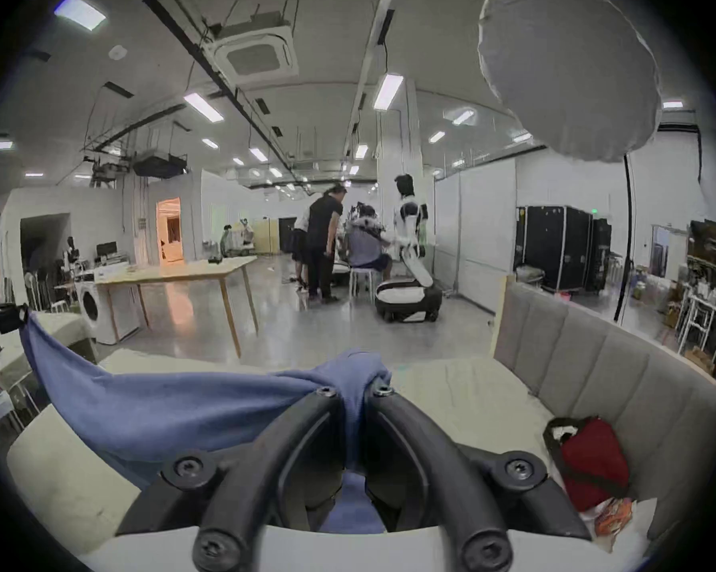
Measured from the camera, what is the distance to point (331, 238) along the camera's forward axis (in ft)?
8.682

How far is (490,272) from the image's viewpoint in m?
2.361

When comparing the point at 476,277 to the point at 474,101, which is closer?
the point at 476,277

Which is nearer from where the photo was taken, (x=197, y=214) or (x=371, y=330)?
(x=371, y=330)

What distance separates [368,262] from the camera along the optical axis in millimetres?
2831

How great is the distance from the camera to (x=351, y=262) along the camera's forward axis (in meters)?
2.883

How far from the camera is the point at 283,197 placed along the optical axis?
7385 mm

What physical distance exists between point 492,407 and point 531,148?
8.217m

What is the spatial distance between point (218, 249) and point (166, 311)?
12.790 ft

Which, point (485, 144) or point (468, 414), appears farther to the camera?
point (485, 144)

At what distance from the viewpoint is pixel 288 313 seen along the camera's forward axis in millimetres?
2710

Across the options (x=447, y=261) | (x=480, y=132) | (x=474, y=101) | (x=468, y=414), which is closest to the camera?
(x=468, y=414)

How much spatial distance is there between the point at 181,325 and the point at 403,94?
6.960 meters

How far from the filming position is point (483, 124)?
5692 millimetres

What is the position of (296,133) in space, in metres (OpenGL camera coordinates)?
(-2.338, 5.803, -7.149)

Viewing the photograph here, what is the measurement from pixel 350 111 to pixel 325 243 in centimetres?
586.1

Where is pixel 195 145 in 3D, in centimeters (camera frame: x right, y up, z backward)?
(-579.8, 503.4, -568.0)

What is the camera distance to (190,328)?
2.195m

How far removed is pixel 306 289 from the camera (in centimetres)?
344.6

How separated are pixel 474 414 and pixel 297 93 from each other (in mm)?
7437

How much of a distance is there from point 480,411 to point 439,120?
27.495 feet

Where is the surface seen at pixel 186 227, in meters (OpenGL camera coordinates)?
(-5.202, 1.767, -5.455)

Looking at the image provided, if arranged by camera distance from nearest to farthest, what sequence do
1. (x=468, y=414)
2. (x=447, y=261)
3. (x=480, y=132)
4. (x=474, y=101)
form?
(x=468, y=414) → (x=447, y=261) → (x=474, y=101) → (x=480, y=132)
